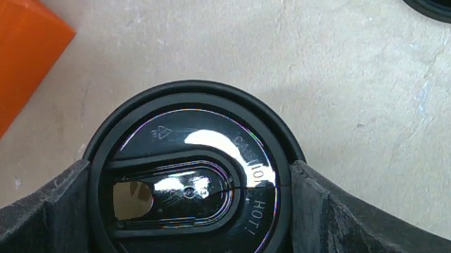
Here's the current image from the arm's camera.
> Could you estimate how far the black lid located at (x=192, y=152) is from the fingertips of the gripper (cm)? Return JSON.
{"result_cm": 0.9}
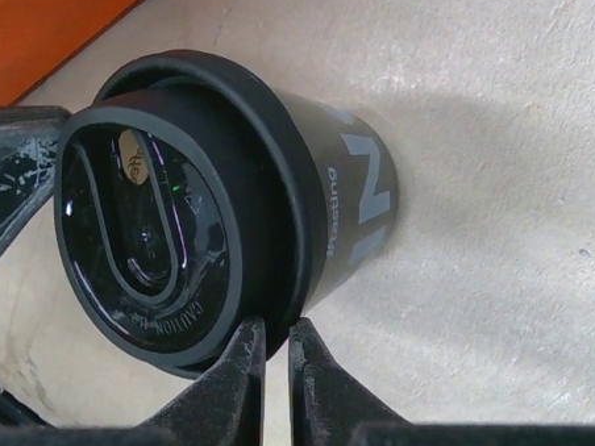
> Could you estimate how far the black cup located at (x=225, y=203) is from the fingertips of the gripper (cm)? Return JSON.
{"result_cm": 3.9}
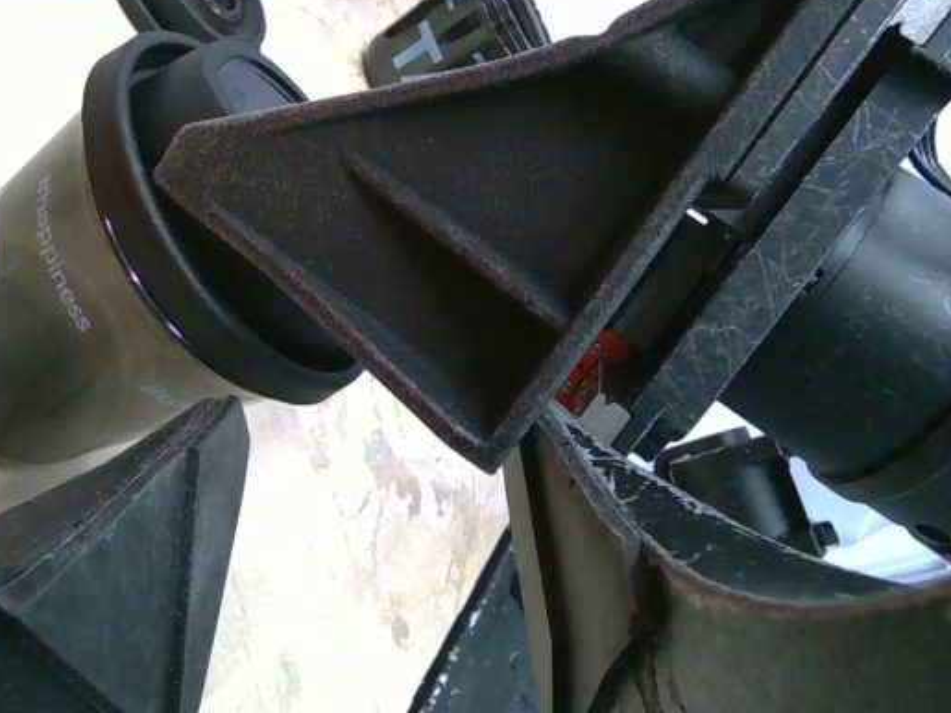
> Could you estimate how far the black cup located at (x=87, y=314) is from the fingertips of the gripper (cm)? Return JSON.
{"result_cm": 6.1}
